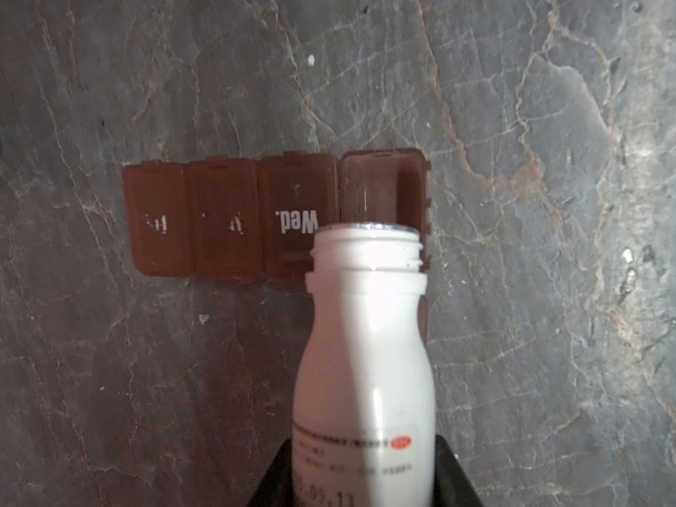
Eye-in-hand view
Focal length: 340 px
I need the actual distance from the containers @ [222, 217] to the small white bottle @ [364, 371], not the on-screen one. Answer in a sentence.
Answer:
That's roughly 0.08 m.
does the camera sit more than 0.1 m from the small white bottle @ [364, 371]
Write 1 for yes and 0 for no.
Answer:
0
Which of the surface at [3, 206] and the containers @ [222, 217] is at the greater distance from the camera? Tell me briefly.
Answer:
the surface at [3, 206]
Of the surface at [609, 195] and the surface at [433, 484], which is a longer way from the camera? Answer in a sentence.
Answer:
My answer is the surface at [609, 195].
